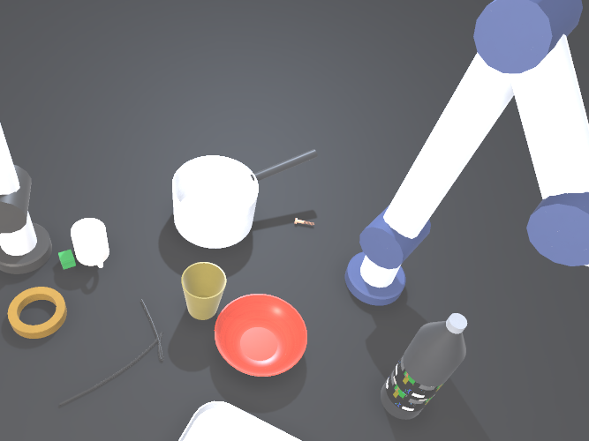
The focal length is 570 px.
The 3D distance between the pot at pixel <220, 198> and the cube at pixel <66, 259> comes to 0.4 m.
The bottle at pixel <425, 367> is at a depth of 1.0 m.
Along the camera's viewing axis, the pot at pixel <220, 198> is 1.4 m out.
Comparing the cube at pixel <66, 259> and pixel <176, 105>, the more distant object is pixel <176, 105>.
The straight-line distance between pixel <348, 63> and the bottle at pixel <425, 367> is 1.2 m.
